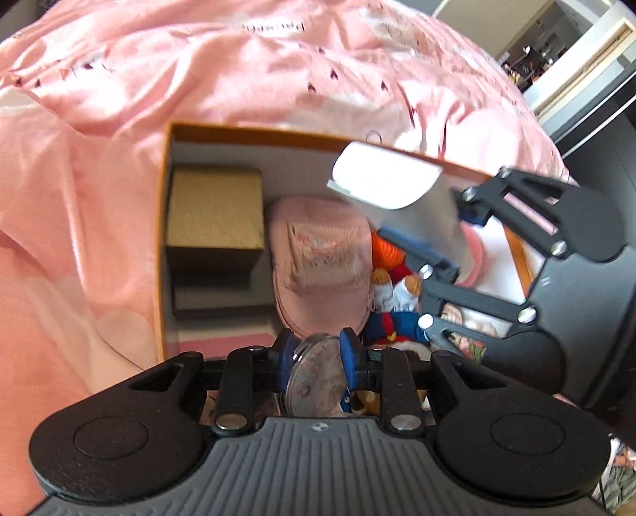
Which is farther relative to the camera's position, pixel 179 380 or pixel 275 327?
pixel 275 327

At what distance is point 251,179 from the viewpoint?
18.3 cm

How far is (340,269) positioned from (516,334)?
0.14 metres

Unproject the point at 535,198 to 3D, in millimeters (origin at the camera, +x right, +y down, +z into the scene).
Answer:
(119, -37, 128)

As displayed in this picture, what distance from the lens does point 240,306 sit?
20.1 cm

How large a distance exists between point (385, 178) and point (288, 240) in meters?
0.11

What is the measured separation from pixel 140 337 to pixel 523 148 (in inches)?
20.30

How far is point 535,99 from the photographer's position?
216.8 centimetres

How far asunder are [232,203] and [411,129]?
0.30 m

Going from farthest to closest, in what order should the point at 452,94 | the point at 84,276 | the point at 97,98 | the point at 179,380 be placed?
the point at 452,94 → the point at 97,98 → the point at 84,276 → the point at 179,380

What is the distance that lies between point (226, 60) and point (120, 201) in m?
0.20

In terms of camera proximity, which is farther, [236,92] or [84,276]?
[236,92]

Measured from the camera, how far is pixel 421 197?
0.12 metres

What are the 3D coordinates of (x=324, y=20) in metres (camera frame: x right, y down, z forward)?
(0.011, -0.489, 0.440)

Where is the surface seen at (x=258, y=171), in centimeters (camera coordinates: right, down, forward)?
(-4.0, -6.3, 18.7)

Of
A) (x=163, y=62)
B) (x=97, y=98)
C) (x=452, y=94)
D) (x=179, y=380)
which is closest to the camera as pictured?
(x=179, y=380)

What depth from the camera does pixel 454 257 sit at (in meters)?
0.17

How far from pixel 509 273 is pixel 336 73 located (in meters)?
0.30

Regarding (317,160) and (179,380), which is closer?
(179,380)

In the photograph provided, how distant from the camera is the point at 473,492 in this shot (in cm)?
3.7

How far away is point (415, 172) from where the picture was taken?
0.422 ft

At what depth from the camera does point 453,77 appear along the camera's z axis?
2.067 ft

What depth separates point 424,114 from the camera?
0.36m
